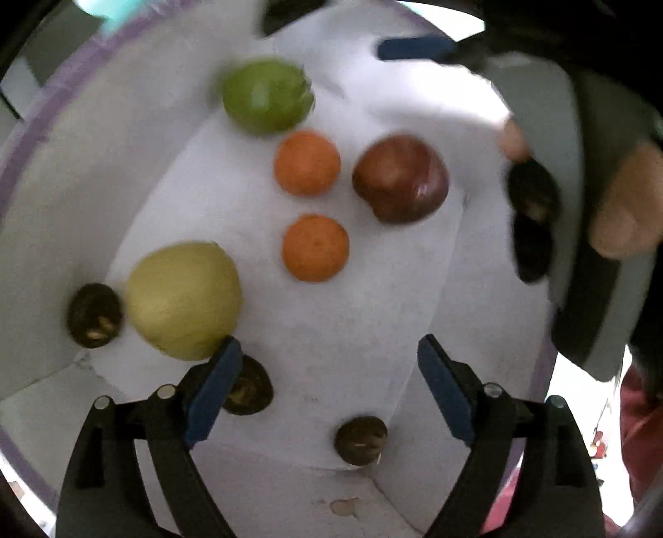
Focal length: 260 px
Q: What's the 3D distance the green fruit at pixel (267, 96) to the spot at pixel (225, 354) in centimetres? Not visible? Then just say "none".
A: 16.4cm.
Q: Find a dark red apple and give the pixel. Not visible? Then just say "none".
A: (401, 179)
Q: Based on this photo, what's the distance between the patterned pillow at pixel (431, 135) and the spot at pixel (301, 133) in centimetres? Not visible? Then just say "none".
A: none
